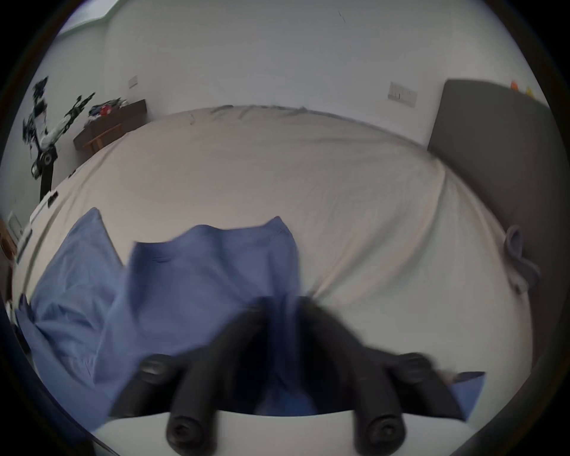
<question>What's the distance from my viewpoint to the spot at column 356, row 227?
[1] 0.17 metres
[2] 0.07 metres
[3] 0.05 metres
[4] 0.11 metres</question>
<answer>1</answer>
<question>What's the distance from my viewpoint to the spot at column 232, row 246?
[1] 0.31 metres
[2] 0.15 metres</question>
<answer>2</answer>
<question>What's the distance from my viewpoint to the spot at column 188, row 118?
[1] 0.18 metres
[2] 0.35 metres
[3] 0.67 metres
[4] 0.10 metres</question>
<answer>3</answer>
